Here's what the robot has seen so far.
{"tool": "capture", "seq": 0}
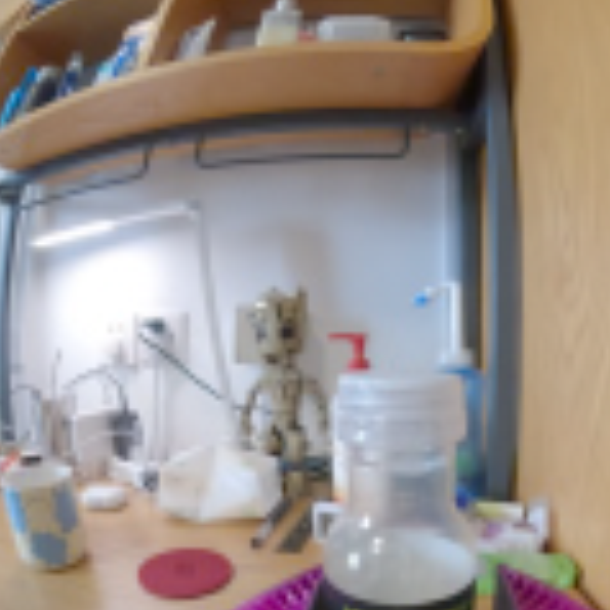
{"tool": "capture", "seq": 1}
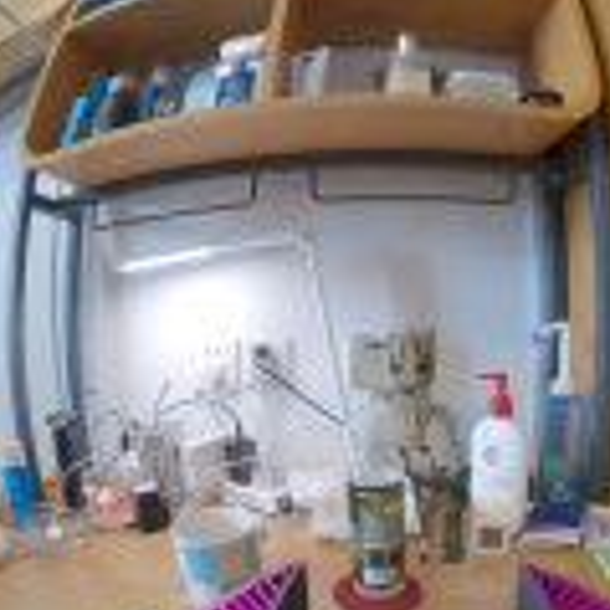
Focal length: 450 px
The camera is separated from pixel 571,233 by 25 in.
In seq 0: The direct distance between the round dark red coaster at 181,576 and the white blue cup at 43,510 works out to 6 in.
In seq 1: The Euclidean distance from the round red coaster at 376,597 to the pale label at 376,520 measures 3 in.
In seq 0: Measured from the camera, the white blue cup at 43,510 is 12 in away.
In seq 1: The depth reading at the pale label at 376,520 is 14 in.
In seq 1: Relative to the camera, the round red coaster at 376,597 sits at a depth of 14 in.
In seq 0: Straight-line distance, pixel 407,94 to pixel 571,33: 10 in.
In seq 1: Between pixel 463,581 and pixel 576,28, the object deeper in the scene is pixel 576,28.
